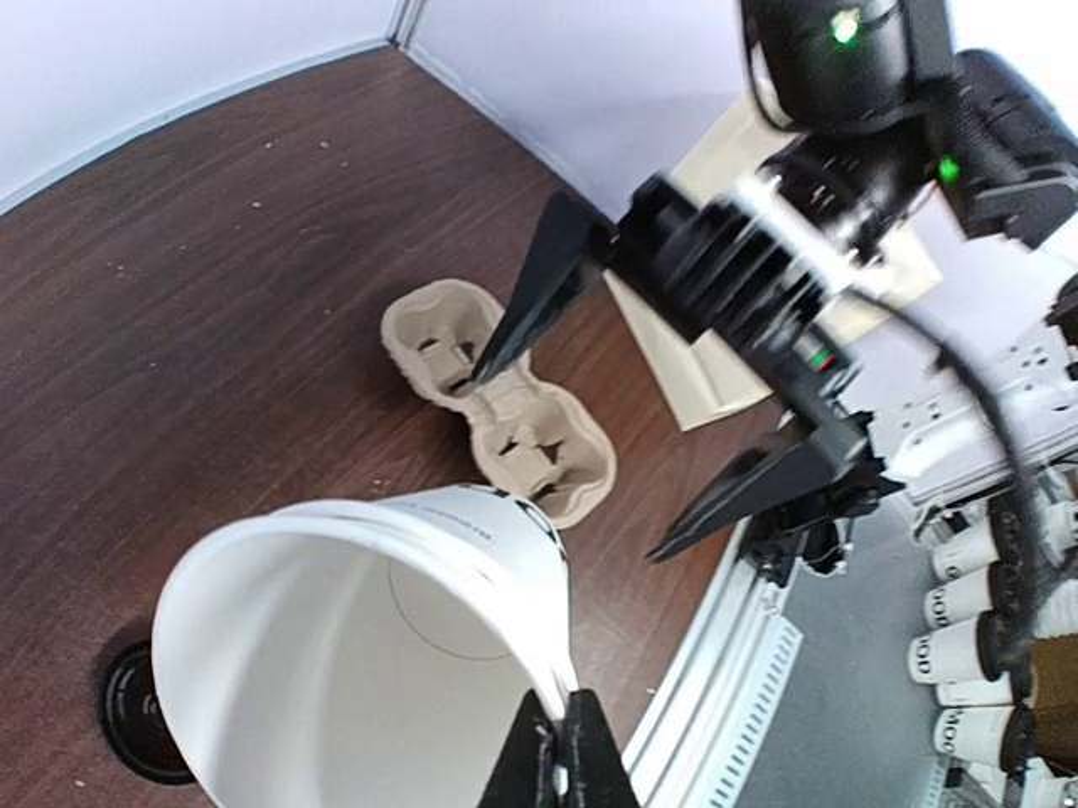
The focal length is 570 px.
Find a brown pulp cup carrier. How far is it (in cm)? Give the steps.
Location: (541, 446)
Opposite edges: (413, 293), (590, 509)
Size in the image = √((590 − 413)² + (509 − 293)²) = 279 px
True size ≈ 21.4 cm
Depth = focal length × true size / size in the image = 570 × 21.4 / 279 = 43.7 cm
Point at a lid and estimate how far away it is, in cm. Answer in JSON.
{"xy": [132, 722], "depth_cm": 24.2}
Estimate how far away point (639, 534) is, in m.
0.480
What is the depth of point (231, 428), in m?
0.361
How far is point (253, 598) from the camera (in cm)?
10.8
